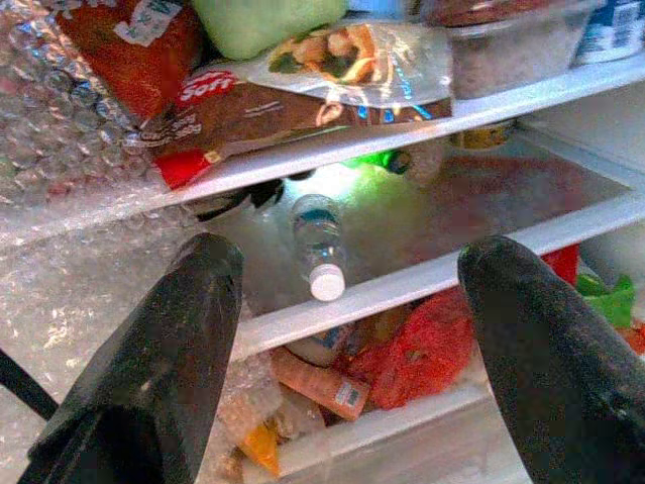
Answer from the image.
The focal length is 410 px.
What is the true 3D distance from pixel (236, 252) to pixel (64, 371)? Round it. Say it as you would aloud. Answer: seven inches
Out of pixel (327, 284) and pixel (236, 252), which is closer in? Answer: pixel (236, 252)
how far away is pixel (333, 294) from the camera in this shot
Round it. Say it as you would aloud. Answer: fifteen inches
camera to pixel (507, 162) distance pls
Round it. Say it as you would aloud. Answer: twenty-two inches
